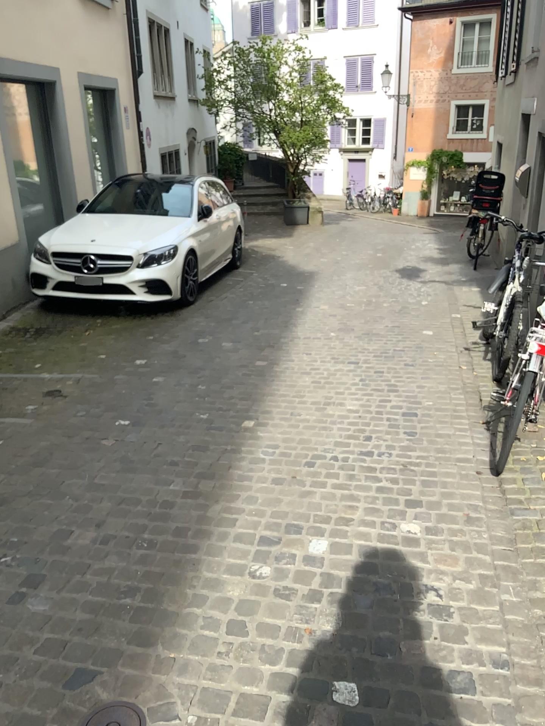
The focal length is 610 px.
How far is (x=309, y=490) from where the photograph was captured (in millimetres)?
3002

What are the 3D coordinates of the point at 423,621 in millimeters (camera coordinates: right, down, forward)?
(530, 930, 2129)

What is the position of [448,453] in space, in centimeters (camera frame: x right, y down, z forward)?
(97, 54, 335)

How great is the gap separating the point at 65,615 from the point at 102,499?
0.81 meters

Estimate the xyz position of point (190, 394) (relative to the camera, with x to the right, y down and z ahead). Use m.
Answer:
(-0.57, 0.28, 4.28)

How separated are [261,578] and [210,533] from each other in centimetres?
38

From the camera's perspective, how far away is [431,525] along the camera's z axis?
2.69 m

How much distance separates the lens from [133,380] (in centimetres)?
457

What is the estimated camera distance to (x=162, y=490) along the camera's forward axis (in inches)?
119

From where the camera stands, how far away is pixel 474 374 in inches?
177

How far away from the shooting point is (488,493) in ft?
9.68

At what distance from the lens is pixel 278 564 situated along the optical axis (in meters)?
2.44

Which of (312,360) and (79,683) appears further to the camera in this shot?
(312,360)

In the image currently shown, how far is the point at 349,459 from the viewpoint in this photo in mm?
3309

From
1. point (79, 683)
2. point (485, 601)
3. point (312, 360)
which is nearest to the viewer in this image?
point (79, 683)

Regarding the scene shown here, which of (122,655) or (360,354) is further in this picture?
(360,354)

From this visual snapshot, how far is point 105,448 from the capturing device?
349cm

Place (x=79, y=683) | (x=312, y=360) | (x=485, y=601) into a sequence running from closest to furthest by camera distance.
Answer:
(x=79, y=683) < (x=485, y=601) < (x=312, y=360)

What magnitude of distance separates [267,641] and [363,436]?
169 centimetres

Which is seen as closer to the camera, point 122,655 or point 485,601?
point 122,655

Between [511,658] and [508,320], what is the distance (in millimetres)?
2924

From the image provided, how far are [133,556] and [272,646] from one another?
29.9 inches

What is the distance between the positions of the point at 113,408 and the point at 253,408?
930 millimetres
